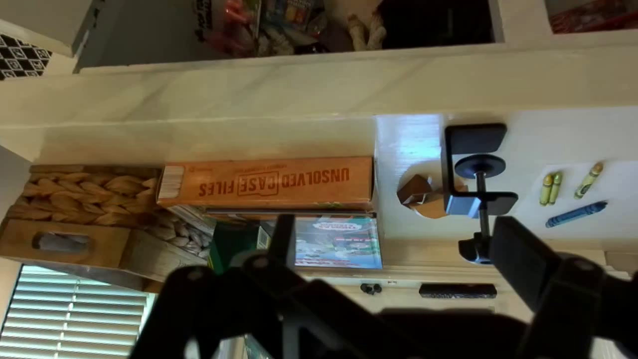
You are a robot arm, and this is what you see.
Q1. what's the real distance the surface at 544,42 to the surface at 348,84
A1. 186 mm

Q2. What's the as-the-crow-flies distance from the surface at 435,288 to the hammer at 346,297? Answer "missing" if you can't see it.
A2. missing

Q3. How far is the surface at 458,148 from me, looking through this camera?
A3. 340 mm

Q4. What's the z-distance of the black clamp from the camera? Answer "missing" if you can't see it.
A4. 332 mm

